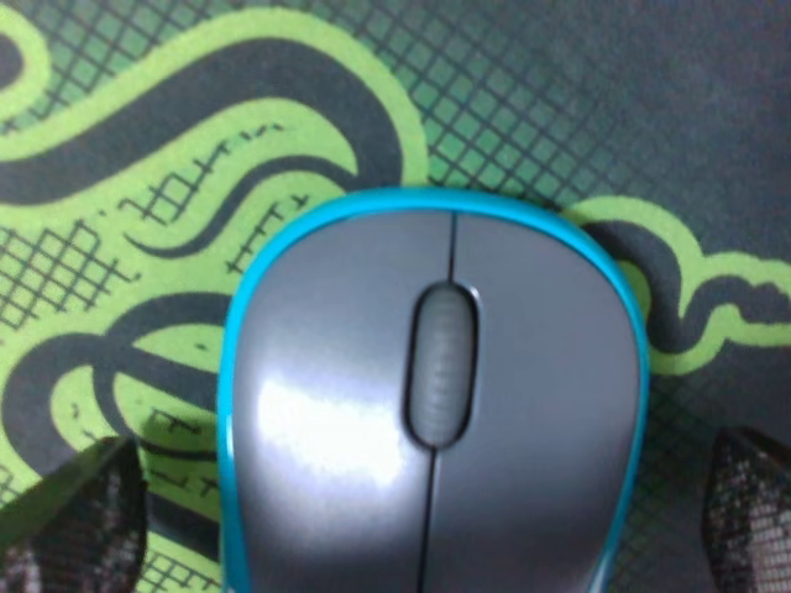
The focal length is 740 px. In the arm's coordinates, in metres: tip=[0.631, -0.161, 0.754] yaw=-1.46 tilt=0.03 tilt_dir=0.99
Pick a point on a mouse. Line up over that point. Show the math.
Mouse: pixel (433, 389)
Going straight down, the gripper lands at: (422, 491)
Error right in the picture: about 0.001 m
Error up in the picture: about 0.027 m
Picture right, in the arm's axes = (cos(yaw), sin(yaw)) = (cos(-1.46), sin(-1.46)) = (0.111, -0.994)
Picture up, in the arm's axes = (-sin(yaw), cos(yaw)) = (0.994, 0.111)
Move = error right * picture right + error up * picture up = 0.001 * (0.111, -0.994) + 0.027 * (0.994, 0.111) = (0.027, 0.002) m
Target = tip + move = (0.631, -0.161) + (0.027, 0.002) = (0.658, -0.159) m
Length of the move = sqrt(0.027^2 + 0.002^2) = 0.027 m
Already lined up (within 0.02 m)? 0.027 >= 0.02, so no
